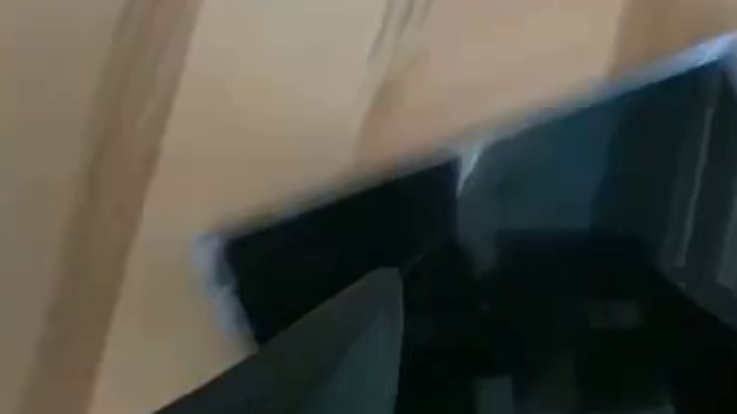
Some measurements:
- Give me the range from the camera to the black jewel case seen at 624,200.
- Approx. 138 mm
- Give me the range from the camera to the point at 244,279.
- Approx. 141 mm
- Give me the range from the camera to the point at 218,114.
- Approx. 143 mm
- Give me the range from the camera to the point at 680,42.
- Approx. 141 mm
- Give me the range from the camera to the point at 568,204.
- Approx. 139 mm
